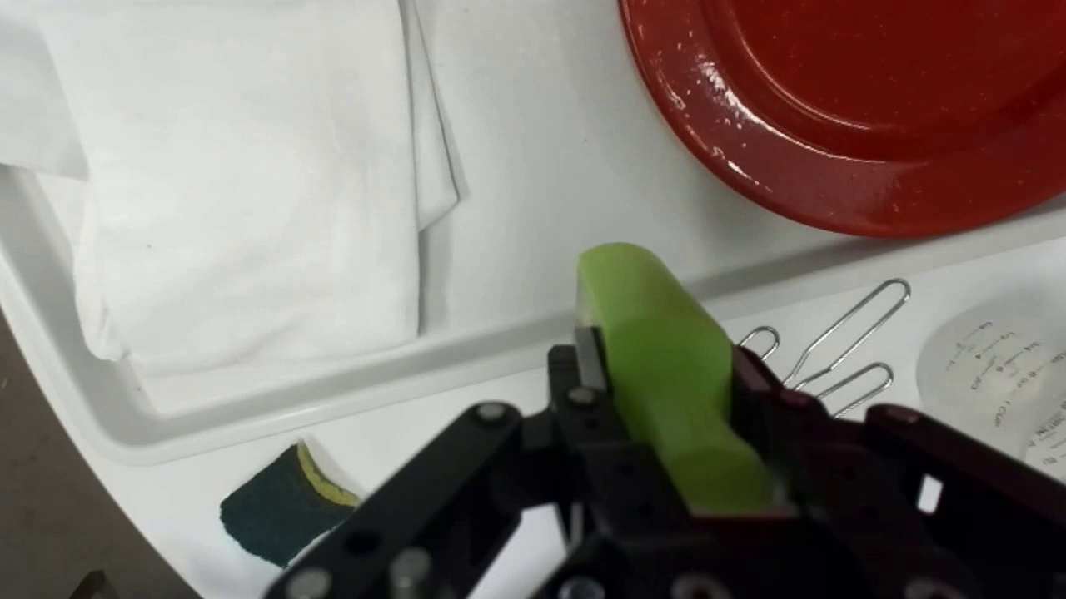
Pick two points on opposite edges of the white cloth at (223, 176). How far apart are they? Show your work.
Real size ≈ 15.6 cm
Edges: (90, 189), (445, 156)
Size in the image = √((445 − 90)² + (189 − 156)²) = 357 px
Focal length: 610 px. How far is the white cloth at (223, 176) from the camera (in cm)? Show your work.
Depth = focal length × real size ÷ size in the image = 610 × 15.6 ÷ 357 = 26.7 cm
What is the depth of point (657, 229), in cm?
29.8
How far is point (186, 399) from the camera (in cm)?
34.6
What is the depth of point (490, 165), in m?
0.291
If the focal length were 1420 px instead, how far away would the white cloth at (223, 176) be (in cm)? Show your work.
Depth = focal length × real size ÷ size in the image = 1420 × 15.6 ÷ 357 = 62.1 cm
